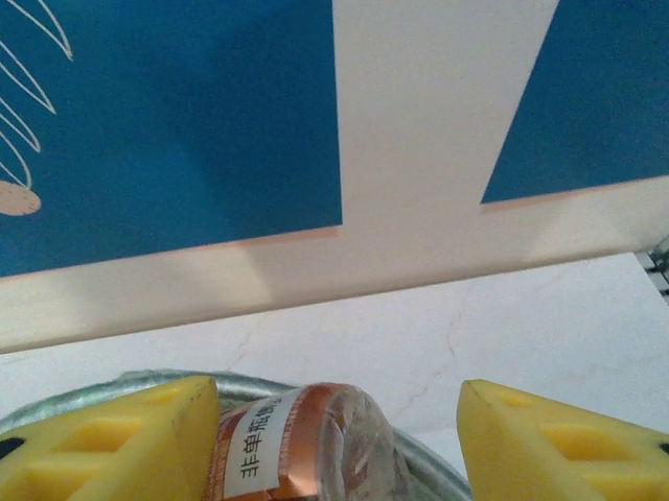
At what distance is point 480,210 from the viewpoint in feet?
1.22

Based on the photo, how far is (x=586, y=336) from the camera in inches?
16.71

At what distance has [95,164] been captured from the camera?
264mm

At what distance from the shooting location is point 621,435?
6.6 centimetres

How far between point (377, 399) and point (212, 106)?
0.30 m

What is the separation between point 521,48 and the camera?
24.1cm

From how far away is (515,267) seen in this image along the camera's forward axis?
0.48 metres

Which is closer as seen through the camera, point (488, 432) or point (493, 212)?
point (488, 432)

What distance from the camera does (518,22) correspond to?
0.23 metres

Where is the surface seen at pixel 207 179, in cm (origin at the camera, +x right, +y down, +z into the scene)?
(-8.8, -5.0, 28.9)

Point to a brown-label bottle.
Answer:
(303, 449)

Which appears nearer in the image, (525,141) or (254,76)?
(254,76)

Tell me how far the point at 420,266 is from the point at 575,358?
0.589 ft

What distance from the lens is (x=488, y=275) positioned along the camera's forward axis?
0.47 meters

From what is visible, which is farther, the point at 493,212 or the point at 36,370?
the point at 36,370

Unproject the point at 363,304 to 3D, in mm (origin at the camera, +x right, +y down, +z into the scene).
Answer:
(34, 60, 456)

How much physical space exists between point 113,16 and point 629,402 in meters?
0.50

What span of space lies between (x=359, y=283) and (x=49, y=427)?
393 mm
